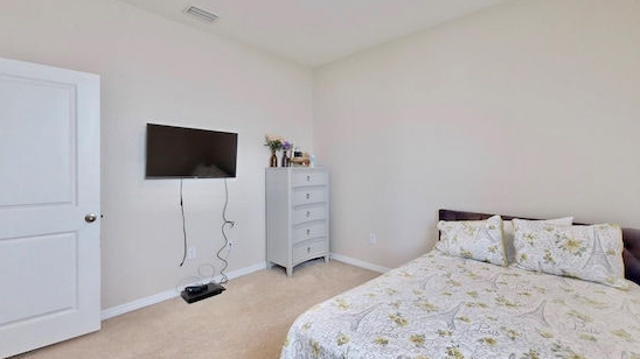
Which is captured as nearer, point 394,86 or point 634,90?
point 634,90

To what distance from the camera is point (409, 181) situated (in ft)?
10.1

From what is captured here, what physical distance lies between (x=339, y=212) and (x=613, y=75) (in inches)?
112

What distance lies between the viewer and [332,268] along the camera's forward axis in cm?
353

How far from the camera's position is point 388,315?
1.33 meters

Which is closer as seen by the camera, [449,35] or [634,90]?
[634,90]

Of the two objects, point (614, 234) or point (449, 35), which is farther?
point (449, 35)

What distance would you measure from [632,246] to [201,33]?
396 centimetres

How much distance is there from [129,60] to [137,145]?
74cm

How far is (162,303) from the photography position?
9.00 feet

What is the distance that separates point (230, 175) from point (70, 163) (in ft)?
4.31

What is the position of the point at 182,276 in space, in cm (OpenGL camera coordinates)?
(-134, -95, -296)

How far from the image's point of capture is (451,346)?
109 centimetres

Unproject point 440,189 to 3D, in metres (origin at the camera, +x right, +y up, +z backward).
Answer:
(1.21, -0.10, -2.84)

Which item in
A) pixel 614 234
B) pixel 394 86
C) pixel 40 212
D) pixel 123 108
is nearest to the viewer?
pixel 614 234

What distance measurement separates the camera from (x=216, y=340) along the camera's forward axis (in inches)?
83.9

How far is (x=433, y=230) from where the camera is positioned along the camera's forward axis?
2.92 m

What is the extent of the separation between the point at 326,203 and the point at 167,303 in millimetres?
1955

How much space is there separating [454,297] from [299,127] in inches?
116

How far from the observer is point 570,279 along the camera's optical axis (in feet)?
5.70

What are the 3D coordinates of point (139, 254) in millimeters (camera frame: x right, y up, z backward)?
(-1598, -665, -2685)

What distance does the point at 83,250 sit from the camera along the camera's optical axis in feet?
7.24

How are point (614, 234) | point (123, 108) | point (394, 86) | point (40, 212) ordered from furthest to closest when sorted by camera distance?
point (394, 86), point (123, 108), point (40, 212), point (614, 234)
